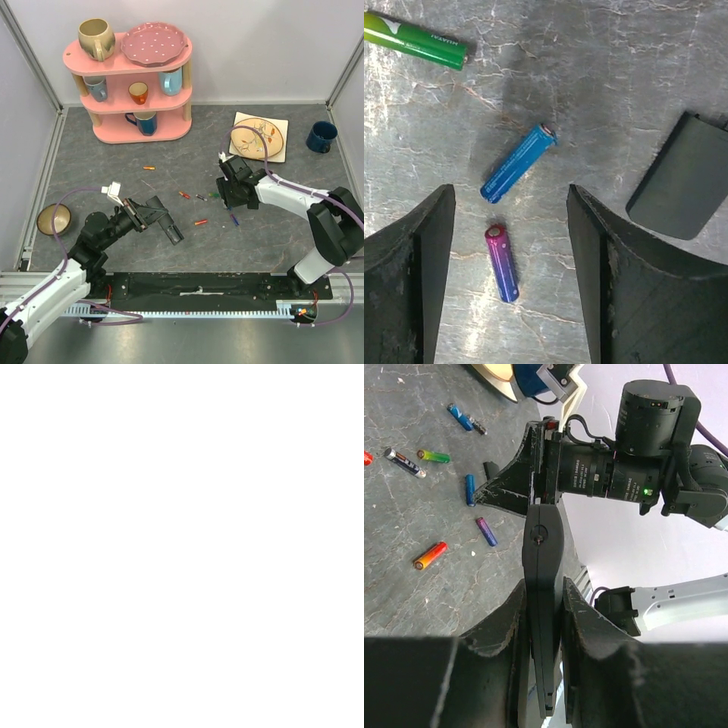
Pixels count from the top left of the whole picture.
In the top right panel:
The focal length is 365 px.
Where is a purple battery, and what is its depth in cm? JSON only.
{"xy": [501, 264], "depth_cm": 17.9}
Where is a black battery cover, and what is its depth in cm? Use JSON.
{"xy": [693, 176], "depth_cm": 16.0}
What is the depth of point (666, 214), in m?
0.169
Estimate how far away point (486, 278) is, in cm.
19.5
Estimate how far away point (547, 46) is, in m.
0.144
